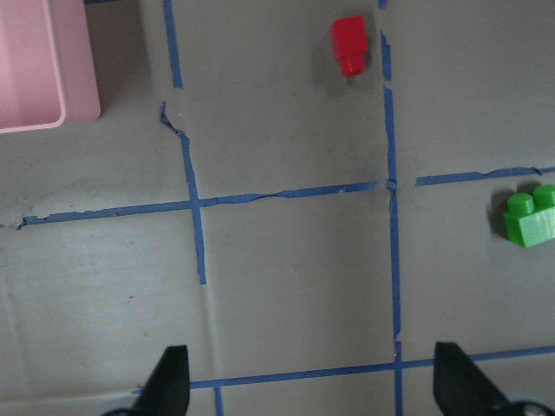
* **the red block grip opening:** 36 millimetres.
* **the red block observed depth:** 420 millimetres.
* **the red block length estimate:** 58 millimetres.
